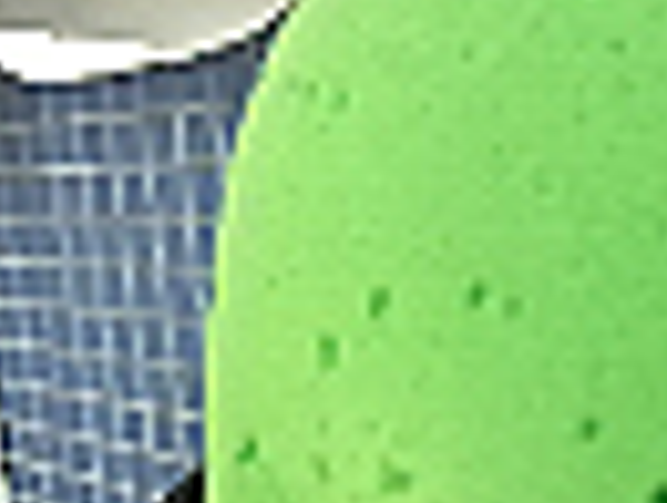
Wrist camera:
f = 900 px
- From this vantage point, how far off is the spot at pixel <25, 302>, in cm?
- 111.5 cm or so.
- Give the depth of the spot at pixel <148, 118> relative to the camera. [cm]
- It's roughly 92.1 cm from the lens.
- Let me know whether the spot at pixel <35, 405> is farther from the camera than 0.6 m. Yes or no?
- Yes.
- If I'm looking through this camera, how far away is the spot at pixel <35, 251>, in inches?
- It's 42.6 in away.
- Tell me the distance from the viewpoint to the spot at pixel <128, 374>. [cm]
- 100.6 cm, roughly.
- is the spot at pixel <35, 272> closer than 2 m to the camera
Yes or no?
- Yes.
